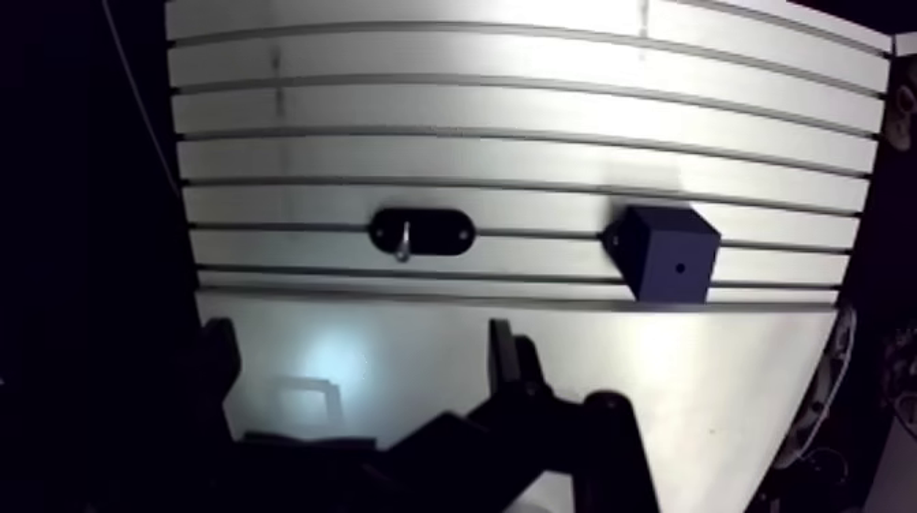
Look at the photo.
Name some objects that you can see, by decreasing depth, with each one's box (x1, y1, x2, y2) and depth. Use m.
- black oval hook plate: [368, 209, 476, 256]; 0.509 m
- white slatted panel: [173, 85, 876, 172]; 0.469 m
- dark blue box: [602, 206, 720, 303]; 0.453 m
- white slatted panel: [169, 33, 883, 131]; 0.447 m

